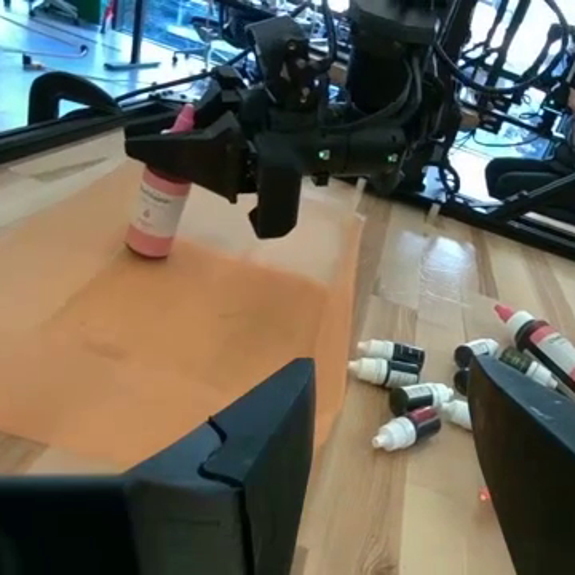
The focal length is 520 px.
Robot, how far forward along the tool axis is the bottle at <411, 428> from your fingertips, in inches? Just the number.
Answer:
6.4
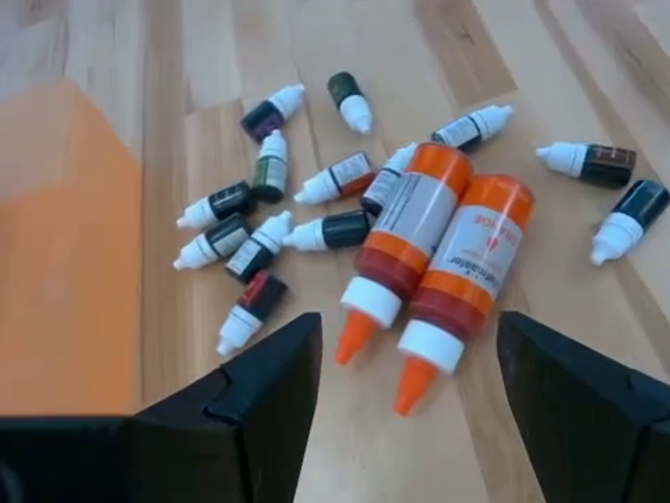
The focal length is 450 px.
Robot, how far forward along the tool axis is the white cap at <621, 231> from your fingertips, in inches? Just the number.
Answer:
4.2
